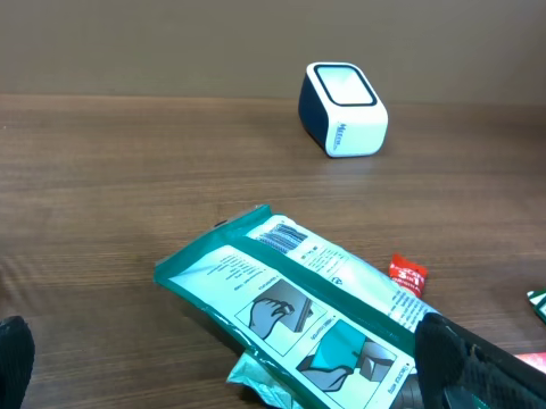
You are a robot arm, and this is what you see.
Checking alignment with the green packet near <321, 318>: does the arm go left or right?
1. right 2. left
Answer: 1
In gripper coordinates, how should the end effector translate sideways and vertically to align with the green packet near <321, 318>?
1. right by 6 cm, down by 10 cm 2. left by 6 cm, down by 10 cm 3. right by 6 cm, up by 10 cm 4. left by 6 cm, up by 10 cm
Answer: 1
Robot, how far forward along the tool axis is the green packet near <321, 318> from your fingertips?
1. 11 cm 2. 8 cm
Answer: 1
